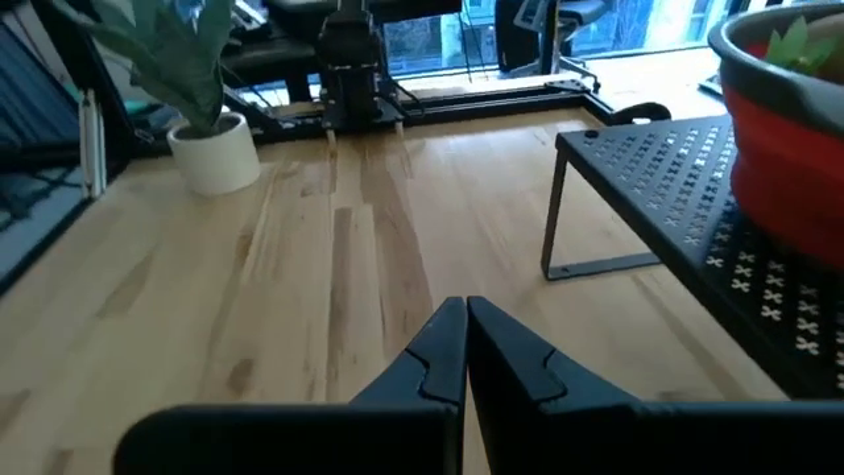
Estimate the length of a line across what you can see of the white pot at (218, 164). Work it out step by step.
Physical span ≈ 9.5 cm
Edge pixels: (178, 166), (254, 144)
Apparent span = √((254 − 178)² + (166 − 144)²) = 79 px
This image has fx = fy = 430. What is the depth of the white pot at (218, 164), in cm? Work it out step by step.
Distance = focal length × physical span ÷ apparent span = 430 × 9.5 ÷ 79 = 51.7 cm
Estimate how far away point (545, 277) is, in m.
0.386
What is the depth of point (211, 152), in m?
0.517
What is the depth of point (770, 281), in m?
0.176
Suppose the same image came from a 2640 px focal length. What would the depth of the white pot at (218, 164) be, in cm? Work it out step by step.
Distance = focal length × physical span ÷ apparent span = 2640 × 9.5 ÷ 79 = 317.5 cm
